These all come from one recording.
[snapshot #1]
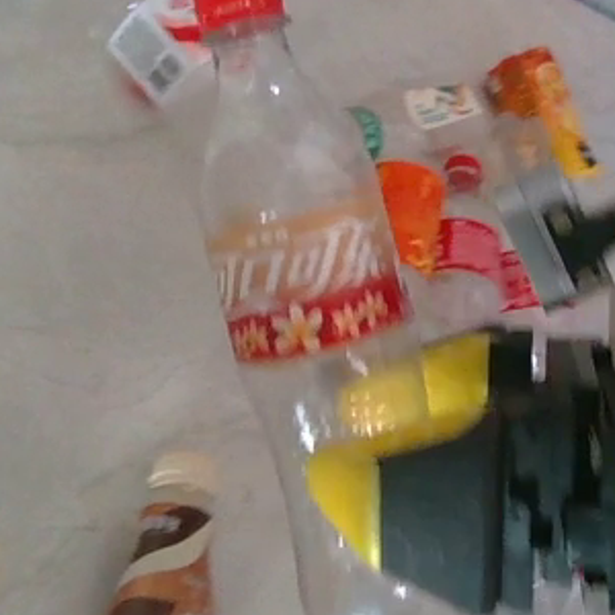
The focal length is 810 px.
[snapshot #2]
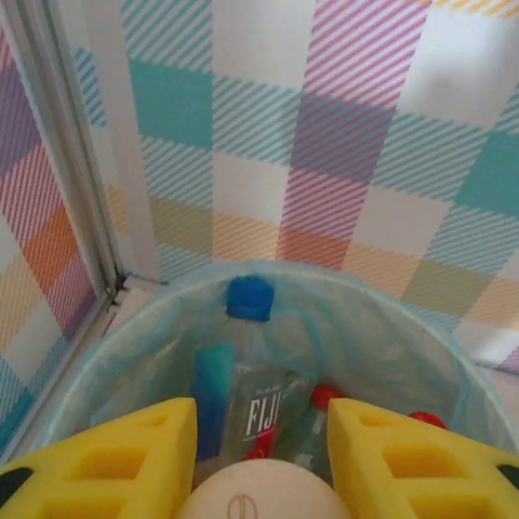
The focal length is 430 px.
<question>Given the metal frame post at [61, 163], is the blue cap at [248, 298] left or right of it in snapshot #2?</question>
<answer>right</answer>
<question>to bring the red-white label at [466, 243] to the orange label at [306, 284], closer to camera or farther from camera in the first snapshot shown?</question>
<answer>closer</answer>
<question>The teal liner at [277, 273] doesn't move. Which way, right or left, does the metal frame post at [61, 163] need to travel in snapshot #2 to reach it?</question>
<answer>right</answer>
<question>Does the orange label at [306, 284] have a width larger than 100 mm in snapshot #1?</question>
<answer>no</answer>
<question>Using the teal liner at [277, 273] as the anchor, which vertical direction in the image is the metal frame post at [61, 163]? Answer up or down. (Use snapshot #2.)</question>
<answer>up</answer>
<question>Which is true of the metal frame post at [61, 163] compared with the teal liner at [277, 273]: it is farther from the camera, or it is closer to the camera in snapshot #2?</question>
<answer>farther</answer>
